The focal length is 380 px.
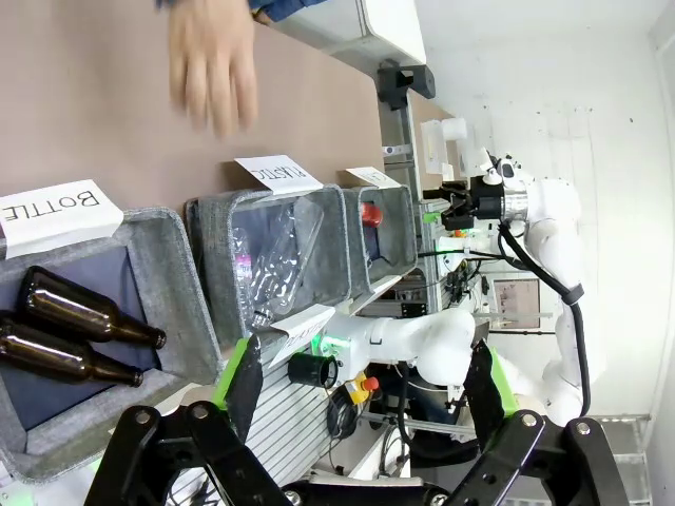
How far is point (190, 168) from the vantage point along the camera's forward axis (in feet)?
1.730

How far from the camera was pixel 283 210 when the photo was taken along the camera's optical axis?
0.692 metres

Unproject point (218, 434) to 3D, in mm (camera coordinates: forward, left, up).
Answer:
(90, 31, -46)

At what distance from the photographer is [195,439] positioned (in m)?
0.088

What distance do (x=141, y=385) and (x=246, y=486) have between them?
43.1cm

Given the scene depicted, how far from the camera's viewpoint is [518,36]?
2.661 meters

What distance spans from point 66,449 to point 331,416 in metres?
0.866

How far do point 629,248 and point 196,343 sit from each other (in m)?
3.407

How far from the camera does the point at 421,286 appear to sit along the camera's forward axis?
6.953 feet

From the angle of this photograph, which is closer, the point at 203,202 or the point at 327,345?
the point at 203,202

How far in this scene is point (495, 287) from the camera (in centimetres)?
284.2

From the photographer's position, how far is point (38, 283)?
12.00 inches

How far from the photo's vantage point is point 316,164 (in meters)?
0.806

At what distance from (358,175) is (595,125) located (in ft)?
9.353

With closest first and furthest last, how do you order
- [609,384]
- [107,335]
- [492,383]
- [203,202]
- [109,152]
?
[492,383]
[107,335]
[109,152]
[203,202]
[609,384]

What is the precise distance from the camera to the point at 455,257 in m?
1.987

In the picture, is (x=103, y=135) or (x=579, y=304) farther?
(x=579, y=304)

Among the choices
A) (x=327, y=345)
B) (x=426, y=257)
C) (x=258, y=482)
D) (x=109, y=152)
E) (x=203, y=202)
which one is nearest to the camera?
(x=258, y=482)

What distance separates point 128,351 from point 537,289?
9.461 ft

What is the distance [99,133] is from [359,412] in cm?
108.0

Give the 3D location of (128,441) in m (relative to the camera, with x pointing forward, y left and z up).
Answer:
(0.083, 0.056, -0.049)

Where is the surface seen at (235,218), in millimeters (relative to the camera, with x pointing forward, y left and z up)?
(597, 163, 64)

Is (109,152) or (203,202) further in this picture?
(203,202)
